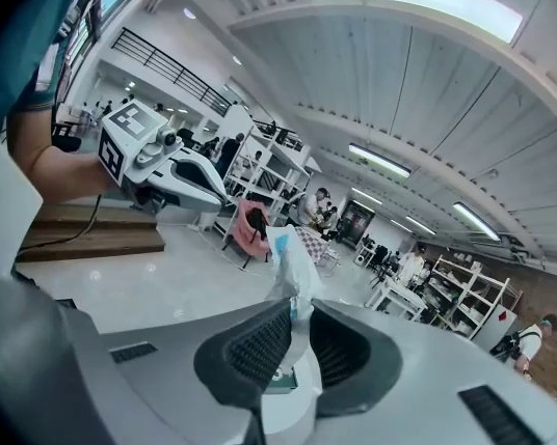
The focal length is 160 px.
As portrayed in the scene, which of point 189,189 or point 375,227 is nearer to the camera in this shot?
point 189,189

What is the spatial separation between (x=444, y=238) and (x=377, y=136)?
4593 mm

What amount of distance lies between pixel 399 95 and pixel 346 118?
124.8cm

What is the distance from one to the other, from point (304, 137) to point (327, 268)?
3629 mm

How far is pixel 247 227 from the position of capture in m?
2.285

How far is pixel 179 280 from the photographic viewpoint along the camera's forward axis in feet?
5.075

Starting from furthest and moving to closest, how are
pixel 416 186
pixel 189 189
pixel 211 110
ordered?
pixel 211 110 → pixel 416 186 → pixel 189 189

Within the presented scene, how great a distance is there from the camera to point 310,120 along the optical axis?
2.898m

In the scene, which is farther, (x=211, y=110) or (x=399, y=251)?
(x=211, y=110)

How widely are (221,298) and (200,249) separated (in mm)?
916

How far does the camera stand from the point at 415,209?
13.557 ft

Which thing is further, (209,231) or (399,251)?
(399,251)

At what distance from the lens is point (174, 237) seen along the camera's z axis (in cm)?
217.1

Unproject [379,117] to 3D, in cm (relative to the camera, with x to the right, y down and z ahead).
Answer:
(148.8, -161.8, 181.4)

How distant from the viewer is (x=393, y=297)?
220.3cm

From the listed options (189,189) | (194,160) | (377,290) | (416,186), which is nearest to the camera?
(189,189)

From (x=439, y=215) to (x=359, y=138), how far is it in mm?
3440

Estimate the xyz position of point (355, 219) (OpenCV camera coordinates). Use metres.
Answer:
(2.967, -0.120, 5.575)

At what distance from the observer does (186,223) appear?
2.643 metres

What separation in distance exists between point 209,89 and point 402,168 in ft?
29.128

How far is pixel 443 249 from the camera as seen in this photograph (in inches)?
138.12

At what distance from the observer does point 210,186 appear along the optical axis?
8.39 inches

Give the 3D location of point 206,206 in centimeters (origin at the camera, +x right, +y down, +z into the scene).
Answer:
(-9.8, -2.1, 20.7)
